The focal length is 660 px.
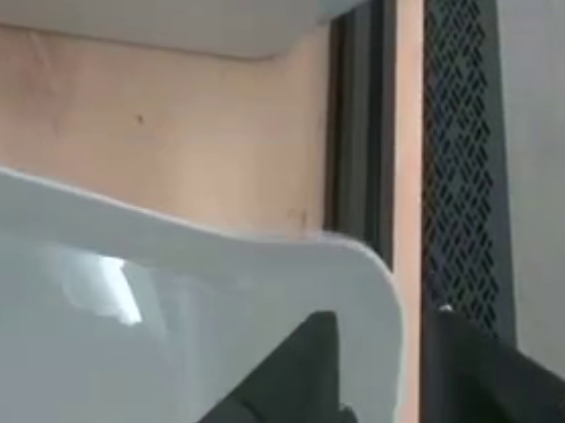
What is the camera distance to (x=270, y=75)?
0.843 ft

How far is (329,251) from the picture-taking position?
17.1 centimetres

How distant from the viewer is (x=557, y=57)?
1.638 m

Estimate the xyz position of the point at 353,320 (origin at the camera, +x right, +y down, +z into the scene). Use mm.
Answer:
(19, 29, 176)

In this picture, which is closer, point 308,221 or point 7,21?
point 7,21

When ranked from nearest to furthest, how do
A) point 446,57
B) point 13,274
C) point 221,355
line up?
1. point 13,274
2. point 221,355
3. point 446,57

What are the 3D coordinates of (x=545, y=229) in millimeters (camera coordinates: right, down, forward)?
(616, 43, 1503)

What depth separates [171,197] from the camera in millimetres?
233

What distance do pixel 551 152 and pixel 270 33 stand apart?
58.88 inches

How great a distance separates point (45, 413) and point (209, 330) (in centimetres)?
5.7

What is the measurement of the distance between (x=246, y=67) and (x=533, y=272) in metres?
1.358

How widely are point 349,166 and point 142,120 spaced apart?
0.254 feet

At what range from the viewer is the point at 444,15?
26.35 inches

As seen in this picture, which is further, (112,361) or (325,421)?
(112,361)

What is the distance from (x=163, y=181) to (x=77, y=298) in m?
0.049

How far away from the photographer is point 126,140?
0.752 feet

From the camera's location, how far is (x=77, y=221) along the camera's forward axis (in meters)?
0.200

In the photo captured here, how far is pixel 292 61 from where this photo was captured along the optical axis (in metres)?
0.262

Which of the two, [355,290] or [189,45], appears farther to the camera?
[189,45]

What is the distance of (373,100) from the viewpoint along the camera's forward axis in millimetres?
255

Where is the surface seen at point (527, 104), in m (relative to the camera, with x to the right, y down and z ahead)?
(0.593, -0.259, 1.559)

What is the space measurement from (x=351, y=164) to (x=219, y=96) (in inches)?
2.18

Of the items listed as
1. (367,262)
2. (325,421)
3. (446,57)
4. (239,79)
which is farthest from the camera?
(446,57)
